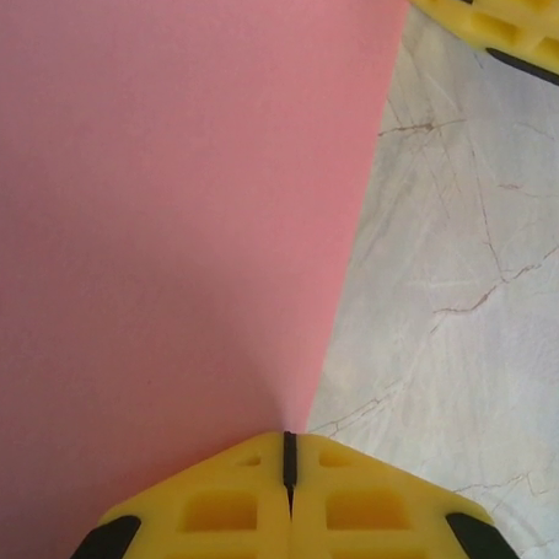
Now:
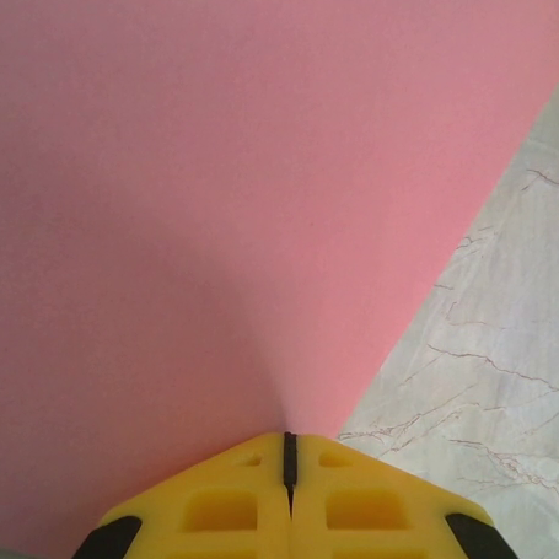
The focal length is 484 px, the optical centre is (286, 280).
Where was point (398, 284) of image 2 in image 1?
hidden
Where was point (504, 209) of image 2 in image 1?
[412, 357]
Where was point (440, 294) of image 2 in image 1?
hidden
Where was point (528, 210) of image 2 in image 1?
[440, 347]
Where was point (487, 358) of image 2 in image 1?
hidden
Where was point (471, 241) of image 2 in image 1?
[377, 401]
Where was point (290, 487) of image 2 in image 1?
on the gripper
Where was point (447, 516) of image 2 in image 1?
on the gripper
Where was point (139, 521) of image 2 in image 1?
on the gripper
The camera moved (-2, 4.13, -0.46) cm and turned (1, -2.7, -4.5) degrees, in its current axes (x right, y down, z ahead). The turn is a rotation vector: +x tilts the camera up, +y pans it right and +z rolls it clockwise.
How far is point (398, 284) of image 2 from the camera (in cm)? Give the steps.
Match in image 1: hidden, so can't triangulate
Depth by eye ~ 10.3 cm
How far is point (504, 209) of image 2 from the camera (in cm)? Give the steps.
Match in image 1: (412, 357)
Lens distortion: small
Without the rotation = (412, 357) rotated by (-1, 2.7, 4.5) degrees = (430, 377)
Disparity in y = 377 - 209 = 168 px
Pixels from centre = 377 - 280 = 97 px
Depth = (focal length * move down - pixels from centre * move ahead) / disparity = (484 * 4.13 - 97 * (-0.46)) / 168 = (1998.92 - (-44.62)) / 168 = 2043.54 / 168 = 12.2 cm
